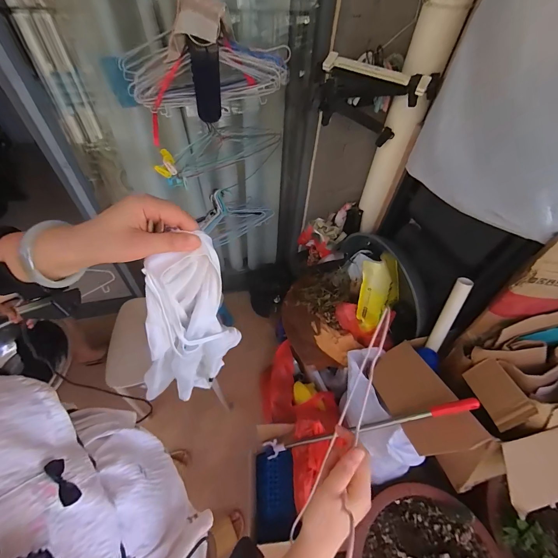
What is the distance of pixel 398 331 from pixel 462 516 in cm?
51.6

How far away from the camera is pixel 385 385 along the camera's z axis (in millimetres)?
860

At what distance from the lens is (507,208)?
2.052 feet

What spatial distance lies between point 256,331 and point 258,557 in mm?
1185

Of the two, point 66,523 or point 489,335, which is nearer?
point 66,523

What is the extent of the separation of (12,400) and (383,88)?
36.82 inches

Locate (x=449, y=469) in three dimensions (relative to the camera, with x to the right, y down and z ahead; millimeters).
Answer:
(472, 529, 806)

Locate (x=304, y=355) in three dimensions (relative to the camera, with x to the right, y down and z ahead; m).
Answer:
(0.096, 0.286, 1.080)

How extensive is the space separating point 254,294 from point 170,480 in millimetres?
1165

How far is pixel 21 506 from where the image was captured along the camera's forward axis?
213 mm

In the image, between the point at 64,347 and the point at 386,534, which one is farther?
the point at 64,347

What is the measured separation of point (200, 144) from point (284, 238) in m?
0.625

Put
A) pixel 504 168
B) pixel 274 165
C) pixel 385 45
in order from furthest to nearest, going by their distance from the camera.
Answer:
pixel 274 165
pixel 385 45
pixel 504 168

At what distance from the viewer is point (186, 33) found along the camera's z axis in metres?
0.657

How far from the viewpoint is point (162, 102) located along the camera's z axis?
0.788m

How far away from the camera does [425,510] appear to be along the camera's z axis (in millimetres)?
809

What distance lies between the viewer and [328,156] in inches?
42.05

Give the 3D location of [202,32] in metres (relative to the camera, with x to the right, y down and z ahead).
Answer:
(-0.174, -0.558, 0.657)

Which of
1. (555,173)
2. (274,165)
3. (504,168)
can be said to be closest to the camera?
(555,173)

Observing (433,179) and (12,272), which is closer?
(12,272)

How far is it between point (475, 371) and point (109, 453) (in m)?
0.839

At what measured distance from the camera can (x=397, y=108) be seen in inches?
33.34

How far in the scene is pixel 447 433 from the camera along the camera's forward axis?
683mm
